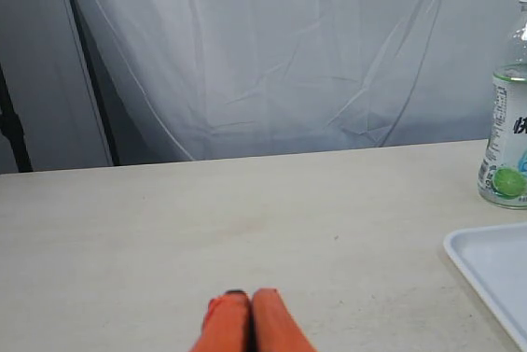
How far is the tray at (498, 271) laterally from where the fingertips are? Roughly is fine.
right 24 cm
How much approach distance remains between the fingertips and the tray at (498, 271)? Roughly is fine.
about 28 cm
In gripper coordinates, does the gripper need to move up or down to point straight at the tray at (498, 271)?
down
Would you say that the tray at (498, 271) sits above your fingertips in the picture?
yes
